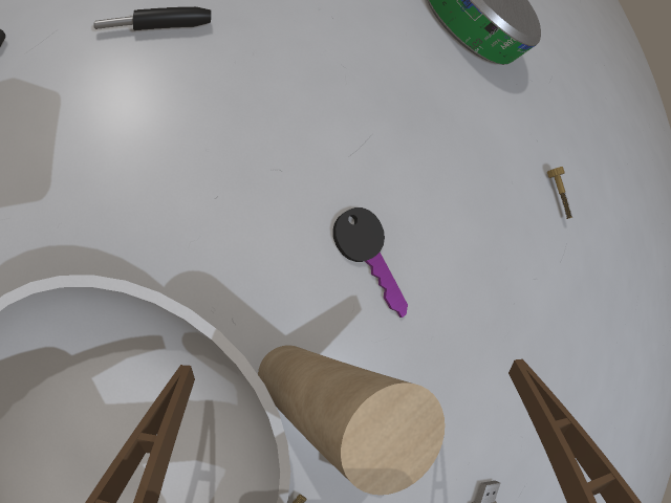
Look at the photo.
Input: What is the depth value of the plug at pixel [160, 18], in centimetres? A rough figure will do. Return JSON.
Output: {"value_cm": 11}
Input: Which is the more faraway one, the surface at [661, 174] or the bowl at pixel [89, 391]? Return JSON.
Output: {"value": "surface at [661, 174]"}
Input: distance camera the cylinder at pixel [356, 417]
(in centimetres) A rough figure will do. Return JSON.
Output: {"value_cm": 5}
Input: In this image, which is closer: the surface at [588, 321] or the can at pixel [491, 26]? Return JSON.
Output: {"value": "can at pixel [491, 26]"}
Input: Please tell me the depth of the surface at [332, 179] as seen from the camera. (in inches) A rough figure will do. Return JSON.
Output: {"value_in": 6}
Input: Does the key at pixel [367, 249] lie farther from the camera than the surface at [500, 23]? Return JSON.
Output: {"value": false}
